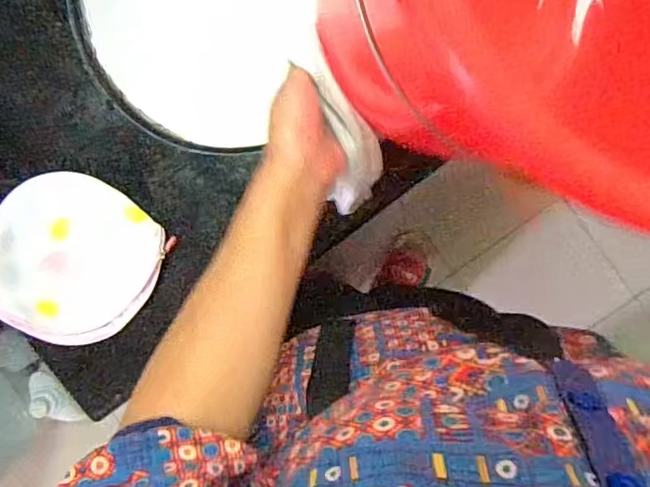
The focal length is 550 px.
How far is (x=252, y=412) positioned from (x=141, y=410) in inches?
2.97

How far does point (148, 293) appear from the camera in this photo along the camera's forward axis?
1.903 ft

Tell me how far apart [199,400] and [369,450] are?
0.480 feet

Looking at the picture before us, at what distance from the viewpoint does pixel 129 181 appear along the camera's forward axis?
22.61 inches

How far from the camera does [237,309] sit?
37.8cm

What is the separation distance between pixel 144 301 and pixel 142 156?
0.520 feet

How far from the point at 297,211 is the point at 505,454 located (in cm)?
22.3

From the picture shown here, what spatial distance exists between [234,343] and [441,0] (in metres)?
0.257

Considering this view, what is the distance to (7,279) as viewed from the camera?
1.749 feet

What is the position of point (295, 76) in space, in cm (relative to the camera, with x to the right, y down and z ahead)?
(-2.7, -12.8, 42.8)

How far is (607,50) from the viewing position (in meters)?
0.499

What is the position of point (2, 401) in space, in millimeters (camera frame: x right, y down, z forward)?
(-742, 363, 1149)

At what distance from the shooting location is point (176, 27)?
73.4cm

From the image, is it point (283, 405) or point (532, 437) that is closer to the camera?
point (532, 437)

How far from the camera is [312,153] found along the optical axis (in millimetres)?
418

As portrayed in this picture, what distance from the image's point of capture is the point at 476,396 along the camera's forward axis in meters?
0.302

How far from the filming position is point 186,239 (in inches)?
23.17

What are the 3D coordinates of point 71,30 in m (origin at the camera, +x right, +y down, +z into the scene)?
(-0.272, -0.226, 0.556)

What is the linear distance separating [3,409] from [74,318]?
79.4 cm
